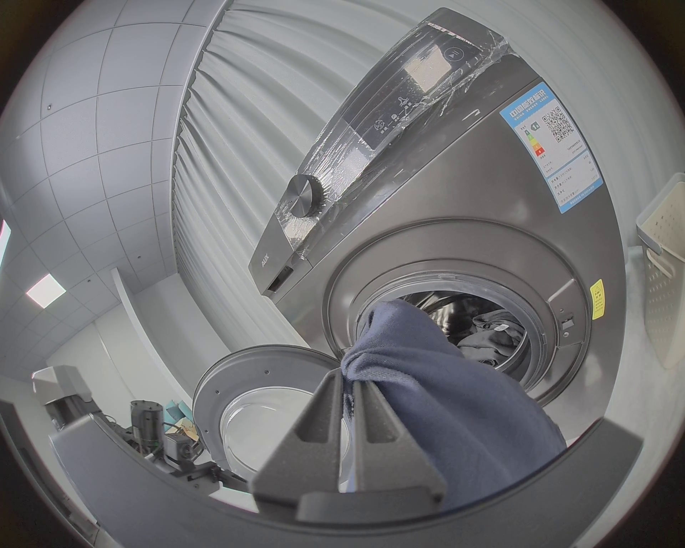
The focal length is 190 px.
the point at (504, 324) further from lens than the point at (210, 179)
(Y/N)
N
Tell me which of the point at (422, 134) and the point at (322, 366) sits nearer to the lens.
point at (422, 134)
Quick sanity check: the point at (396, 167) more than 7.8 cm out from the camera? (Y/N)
Y
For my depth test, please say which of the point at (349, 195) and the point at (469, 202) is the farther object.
point at (349, 195)
